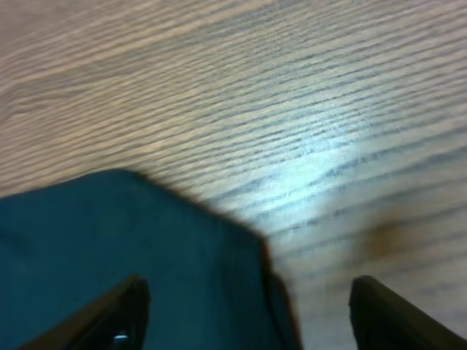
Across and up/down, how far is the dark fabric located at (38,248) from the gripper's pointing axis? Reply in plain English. To center the dark fabric located at (38,248) on the tool axis, the gripper moves 129 mm to the left and 50 mm down.
